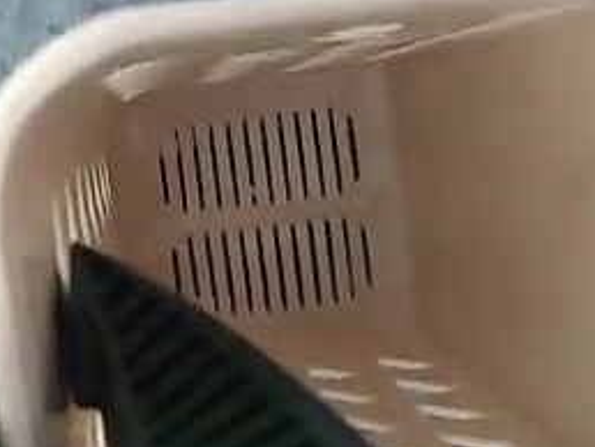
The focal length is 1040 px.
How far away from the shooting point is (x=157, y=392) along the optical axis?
0.108 meters

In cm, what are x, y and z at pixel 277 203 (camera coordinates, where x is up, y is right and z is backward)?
(0.5, -0.5, -26.3)

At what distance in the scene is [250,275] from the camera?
26.4 centimetres

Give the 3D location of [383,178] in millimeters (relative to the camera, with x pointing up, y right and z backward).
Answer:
(11, 21, -264)

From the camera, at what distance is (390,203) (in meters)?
0.265

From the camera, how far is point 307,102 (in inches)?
10.25

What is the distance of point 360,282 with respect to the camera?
10.50 inches

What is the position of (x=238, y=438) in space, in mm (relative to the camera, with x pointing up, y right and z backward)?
(-20, -6, -100)

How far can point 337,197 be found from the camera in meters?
0.264

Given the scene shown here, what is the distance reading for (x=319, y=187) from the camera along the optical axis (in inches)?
10.37

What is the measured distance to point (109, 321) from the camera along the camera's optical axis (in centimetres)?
12.2

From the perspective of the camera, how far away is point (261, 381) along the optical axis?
10.8 centimetres
